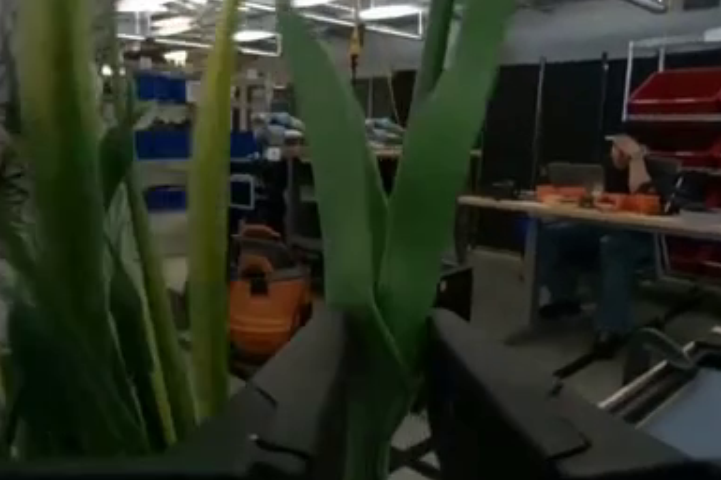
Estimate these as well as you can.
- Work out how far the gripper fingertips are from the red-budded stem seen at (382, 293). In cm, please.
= 1.3
